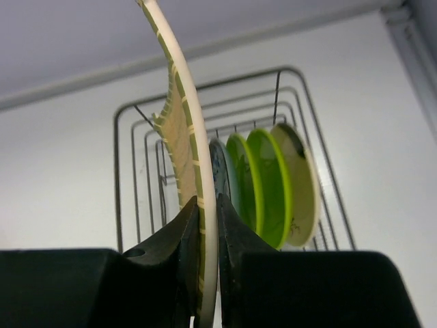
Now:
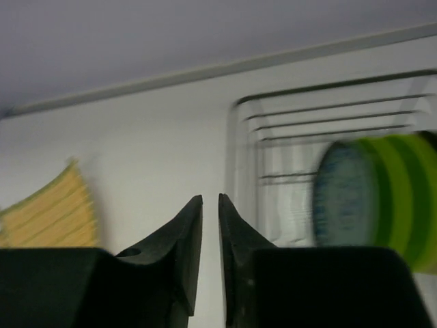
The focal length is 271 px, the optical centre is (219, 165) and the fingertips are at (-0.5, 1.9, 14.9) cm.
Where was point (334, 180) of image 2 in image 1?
[220, 175]
